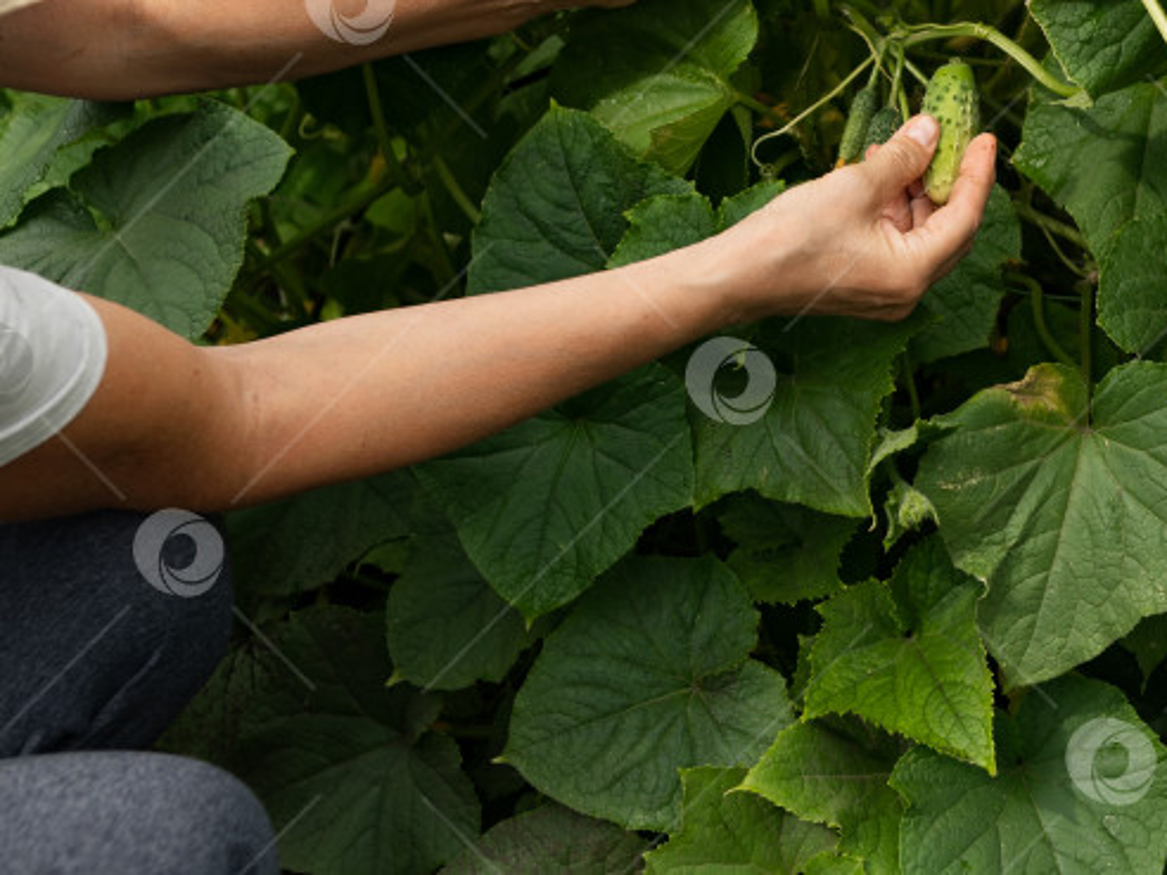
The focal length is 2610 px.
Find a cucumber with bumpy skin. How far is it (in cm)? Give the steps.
Location: (952, 124)
Edges: (940, 202), (959, 62)
Size in pixels = sqrt((959 - 940)^2 + (202 - 62)^2) = 141 px
Physical size: about 8.1 cm
Depth = focal length * physical size / size in pixels = 2610 * 8.1 / 141 = 149.9 cm
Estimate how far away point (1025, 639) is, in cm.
145.9
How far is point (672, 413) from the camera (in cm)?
151.0
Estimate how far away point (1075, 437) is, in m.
1.504
